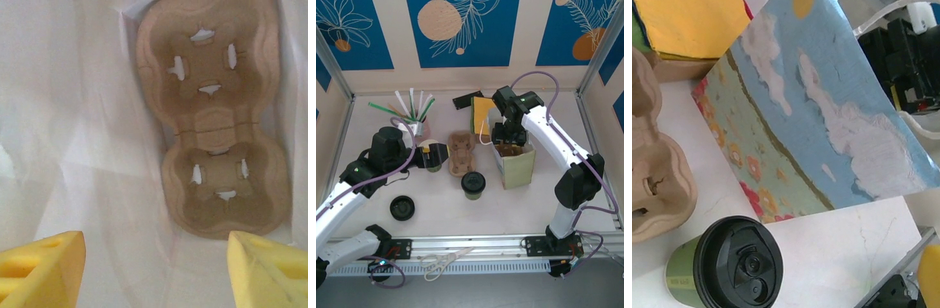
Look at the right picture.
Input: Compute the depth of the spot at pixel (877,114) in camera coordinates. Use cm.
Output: 25.1cm or so.
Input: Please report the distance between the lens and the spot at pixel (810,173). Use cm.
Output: Looks like 32.3cm.
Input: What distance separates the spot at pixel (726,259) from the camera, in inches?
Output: Roughly 10.1in.
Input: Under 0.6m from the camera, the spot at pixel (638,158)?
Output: Yep.
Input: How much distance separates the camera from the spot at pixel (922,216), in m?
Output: Its depth is about 0.798m.
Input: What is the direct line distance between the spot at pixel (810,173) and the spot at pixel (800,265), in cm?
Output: My estimate is 20.4cm.
